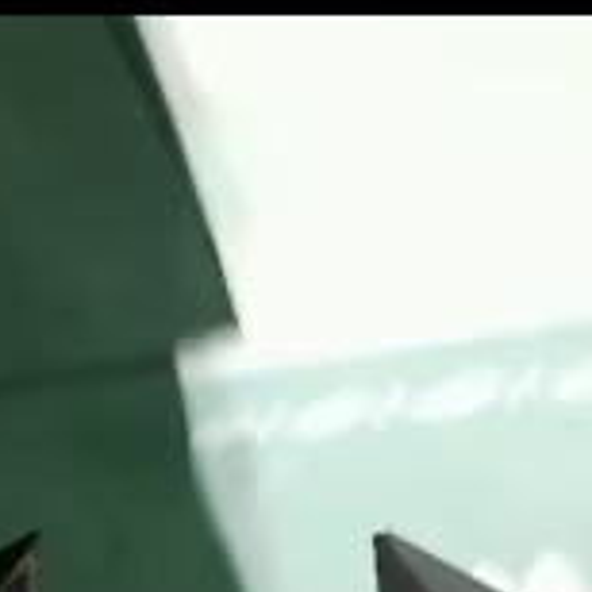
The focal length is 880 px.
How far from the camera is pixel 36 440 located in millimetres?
289

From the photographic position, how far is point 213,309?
0.265 meters

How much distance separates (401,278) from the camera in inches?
9.78

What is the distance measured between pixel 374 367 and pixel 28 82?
0.129 metres

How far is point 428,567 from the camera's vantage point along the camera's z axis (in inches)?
6.80

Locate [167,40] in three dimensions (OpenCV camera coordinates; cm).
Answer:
(-3.5, -6.8, 24.2)

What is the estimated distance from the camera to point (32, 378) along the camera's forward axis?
0.925ft

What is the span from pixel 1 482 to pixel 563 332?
18.9 cm

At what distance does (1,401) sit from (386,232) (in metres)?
0.139

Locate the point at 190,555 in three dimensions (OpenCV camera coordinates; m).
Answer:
(-0.036, 0.091, 0.299)

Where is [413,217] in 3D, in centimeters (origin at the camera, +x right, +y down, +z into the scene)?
(3.1, -2.1, 24.2)

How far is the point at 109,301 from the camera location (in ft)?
0.886

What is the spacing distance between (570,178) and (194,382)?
12.3 centimetres

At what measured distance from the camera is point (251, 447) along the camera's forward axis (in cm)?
27.9

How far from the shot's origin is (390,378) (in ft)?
0.850

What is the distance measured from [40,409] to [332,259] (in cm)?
11.2

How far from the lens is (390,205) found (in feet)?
0.797

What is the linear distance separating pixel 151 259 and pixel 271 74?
6.4 centimetres
